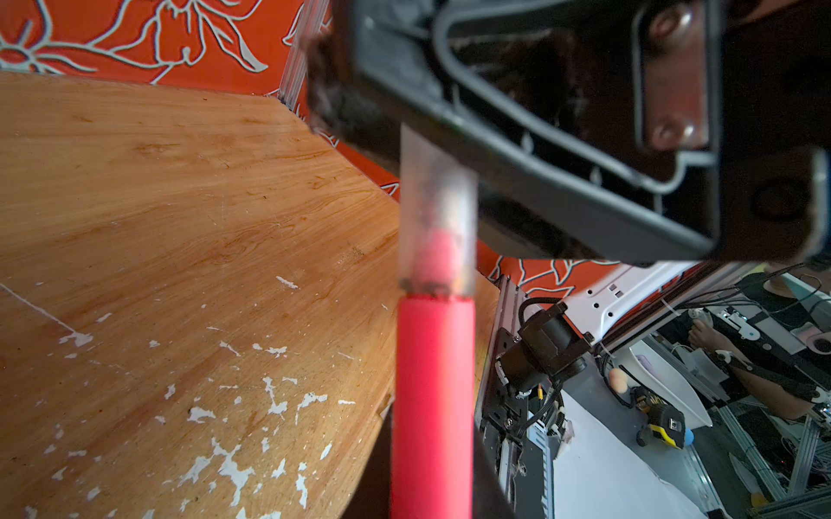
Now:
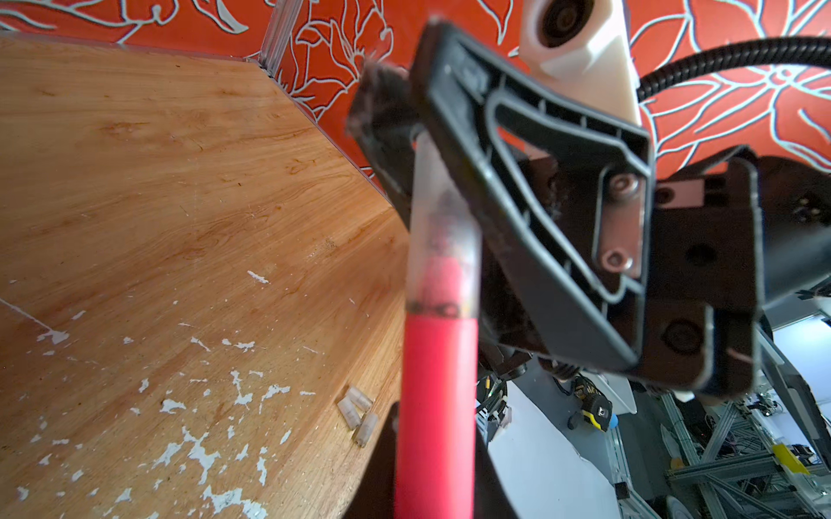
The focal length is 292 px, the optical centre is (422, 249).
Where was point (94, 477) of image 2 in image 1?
[112, 495]
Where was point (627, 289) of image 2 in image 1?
moved
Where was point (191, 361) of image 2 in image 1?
[221, 366]
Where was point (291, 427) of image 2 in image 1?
[331, 440]
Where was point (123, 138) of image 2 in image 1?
[154, 156]
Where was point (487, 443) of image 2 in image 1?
[549, 460]
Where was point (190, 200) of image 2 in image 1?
[217, 210]
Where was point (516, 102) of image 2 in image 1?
moved
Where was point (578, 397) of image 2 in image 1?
[641, 410]
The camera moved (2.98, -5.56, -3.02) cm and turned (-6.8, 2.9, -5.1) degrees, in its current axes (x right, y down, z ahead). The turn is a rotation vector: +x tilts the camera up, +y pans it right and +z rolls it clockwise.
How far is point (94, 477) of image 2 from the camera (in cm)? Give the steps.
Match in image 1: (112, 495)
Lens distortion: small, but non-square pixels can throw off triangulation
Depth by eye ~ 22.3 cm
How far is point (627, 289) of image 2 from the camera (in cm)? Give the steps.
Match in image 1: it moved, so can't triangulate
Depth by eye ~ 7.9 cm
